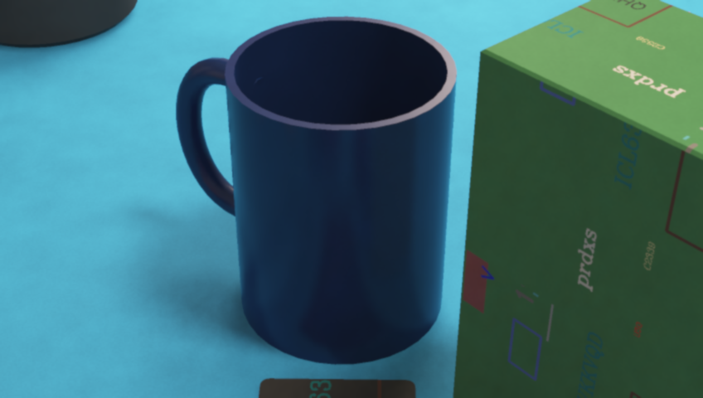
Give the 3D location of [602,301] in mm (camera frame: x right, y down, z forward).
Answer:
(63, 26, 277)

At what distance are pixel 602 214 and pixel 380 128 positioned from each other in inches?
3.61

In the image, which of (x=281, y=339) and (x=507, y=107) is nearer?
(x=507, y=107)

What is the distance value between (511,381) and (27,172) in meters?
0.264

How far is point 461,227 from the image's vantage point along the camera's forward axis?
0.457 meters

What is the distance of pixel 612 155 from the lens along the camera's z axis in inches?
10.03

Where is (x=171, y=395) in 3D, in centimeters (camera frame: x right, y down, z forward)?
(-6.2, 6.8, 38.0)

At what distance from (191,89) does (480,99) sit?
0.155 meters

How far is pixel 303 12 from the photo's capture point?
61.9 centimetres

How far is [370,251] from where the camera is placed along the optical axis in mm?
364

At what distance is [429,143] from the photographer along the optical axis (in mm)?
352

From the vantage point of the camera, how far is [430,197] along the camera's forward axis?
0.367 meters

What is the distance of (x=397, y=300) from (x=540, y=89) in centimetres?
13.6

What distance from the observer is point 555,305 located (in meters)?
0.291

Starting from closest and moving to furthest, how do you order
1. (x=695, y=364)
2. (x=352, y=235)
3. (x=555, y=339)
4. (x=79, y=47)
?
(x=695, y=364) < (x=555, y=339) < (x=352, y=235) < (x=79, y=47)

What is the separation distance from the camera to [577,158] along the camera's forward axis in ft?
0.865

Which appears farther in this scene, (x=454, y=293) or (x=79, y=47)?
(x=79, y=47)

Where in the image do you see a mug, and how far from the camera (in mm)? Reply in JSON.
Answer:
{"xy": [331, 187], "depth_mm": 347}
